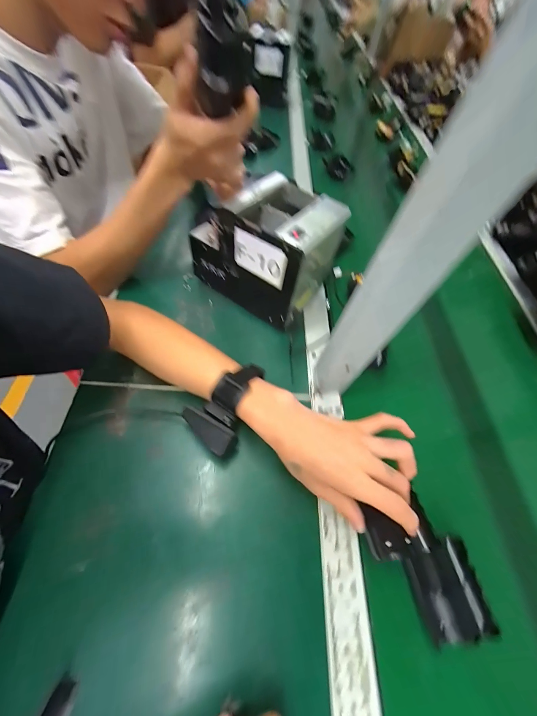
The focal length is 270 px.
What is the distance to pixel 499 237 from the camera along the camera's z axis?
2.065 feet

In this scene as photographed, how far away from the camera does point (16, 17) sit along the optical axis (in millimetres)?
373

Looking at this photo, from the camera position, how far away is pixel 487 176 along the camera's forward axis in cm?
13.9

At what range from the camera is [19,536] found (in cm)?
25.8

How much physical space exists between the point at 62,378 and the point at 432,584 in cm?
84.3

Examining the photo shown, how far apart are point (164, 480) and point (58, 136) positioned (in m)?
0.522

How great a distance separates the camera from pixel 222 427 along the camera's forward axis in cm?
29.0

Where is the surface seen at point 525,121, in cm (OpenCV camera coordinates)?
(11.3, -10.4, 11.9)

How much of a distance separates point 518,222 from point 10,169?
2.998ft

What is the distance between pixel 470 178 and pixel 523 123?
0.083 feet

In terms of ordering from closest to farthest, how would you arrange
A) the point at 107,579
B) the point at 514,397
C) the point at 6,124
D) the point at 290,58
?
the point at 107,579
the point at 6,124
the point at 514,397
the point at 290,58

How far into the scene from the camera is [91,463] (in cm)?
29.4

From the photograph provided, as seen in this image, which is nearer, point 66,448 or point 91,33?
point 66,448

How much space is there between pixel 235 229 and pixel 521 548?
707 millimetres

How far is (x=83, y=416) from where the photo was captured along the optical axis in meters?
0.309

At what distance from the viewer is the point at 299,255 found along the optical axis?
30.9 cm

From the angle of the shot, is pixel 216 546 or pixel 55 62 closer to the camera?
pixel 216 546

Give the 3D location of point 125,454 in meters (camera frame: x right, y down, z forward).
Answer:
(-0.161, 0.109, 0.305)

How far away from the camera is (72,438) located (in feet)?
0.971

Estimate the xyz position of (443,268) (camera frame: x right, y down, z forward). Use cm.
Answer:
(12.6, -6.4, 19.6)

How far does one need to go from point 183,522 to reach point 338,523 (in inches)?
6.76

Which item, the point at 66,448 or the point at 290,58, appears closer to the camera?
the point at 66,448

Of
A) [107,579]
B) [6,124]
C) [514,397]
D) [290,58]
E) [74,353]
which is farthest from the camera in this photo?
[290,58]
